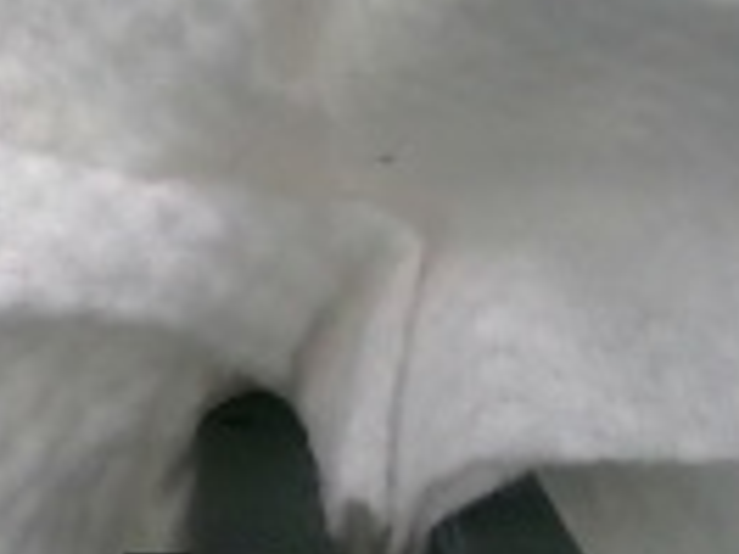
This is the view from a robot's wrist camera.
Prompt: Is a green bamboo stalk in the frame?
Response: No

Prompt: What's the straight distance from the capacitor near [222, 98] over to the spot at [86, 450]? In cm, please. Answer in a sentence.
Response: I can't see the capacitor here.

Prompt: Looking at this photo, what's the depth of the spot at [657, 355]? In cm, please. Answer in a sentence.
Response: The z-distance from the camera to the spot at [657, 355] is 10.2 cm.

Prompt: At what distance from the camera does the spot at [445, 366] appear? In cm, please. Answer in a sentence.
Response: The distance from the camera to the spot at [445, 366] is 9.9 cm.

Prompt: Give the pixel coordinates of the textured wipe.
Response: [153, 204]

